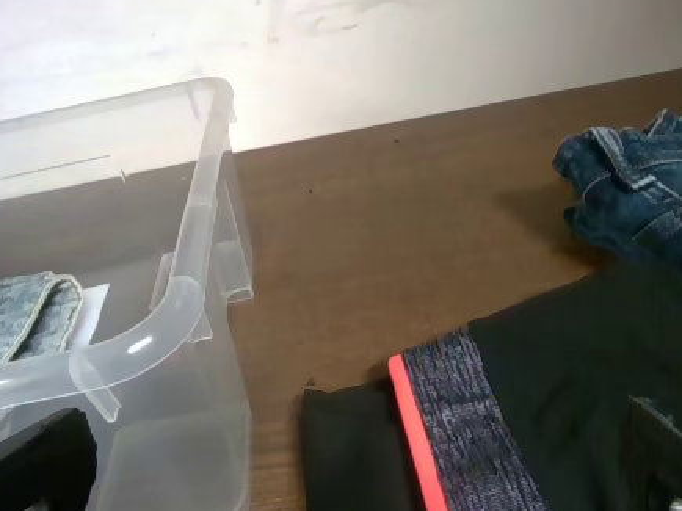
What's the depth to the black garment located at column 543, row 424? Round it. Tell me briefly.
0.22 m or so.
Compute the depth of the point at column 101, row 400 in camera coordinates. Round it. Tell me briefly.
Maybe 0.16 m.
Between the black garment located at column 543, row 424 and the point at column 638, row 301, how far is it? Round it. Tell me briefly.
Around 0.08 m, point to point.
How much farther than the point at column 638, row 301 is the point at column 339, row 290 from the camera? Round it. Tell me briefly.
0.12 m more distance.
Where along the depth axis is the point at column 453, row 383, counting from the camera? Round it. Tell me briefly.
Roughly 0.24 m.
